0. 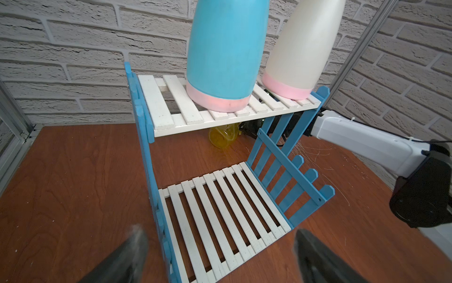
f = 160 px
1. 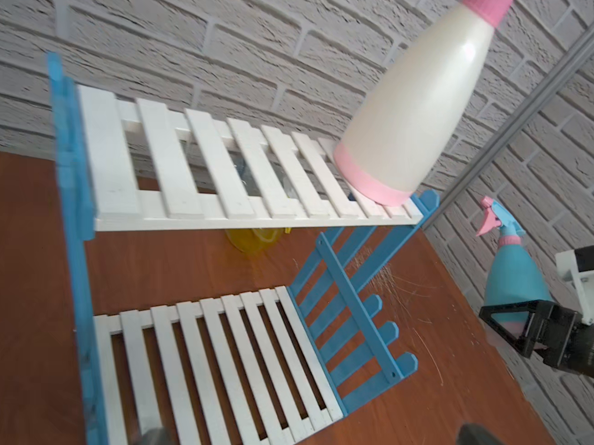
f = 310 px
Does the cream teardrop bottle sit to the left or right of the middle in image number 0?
Right

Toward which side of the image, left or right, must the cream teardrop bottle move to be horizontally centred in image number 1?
Left

